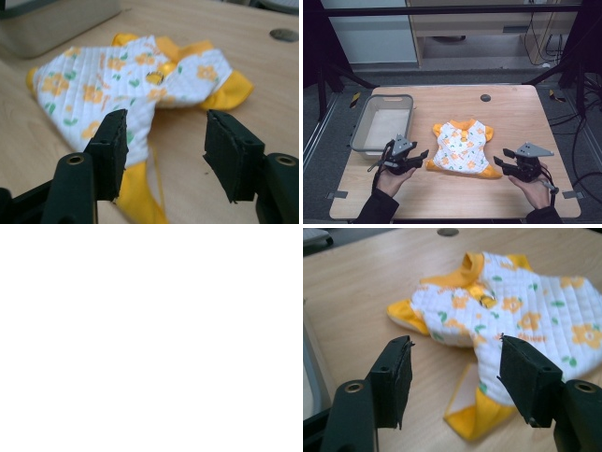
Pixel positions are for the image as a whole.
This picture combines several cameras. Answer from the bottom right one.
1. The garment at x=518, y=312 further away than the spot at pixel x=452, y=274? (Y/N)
N.
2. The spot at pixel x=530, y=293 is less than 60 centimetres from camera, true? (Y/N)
Y.
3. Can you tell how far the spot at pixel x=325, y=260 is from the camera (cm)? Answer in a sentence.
Measured from the camera, the spot at pixel x=325, y=260 is 35.5 centimetres away.
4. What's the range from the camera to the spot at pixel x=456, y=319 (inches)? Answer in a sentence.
Seen from the camera, the spot at pixel x=456, y=319 lies at a depth of 9.2 inches.
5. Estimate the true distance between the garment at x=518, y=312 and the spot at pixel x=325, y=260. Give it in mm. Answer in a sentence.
The real-world distance between the garment at x=518, y=312 and the spot at pixel x=325, y=260 is approximately 349 millimetres.
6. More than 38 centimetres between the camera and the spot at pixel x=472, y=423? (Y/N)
N.
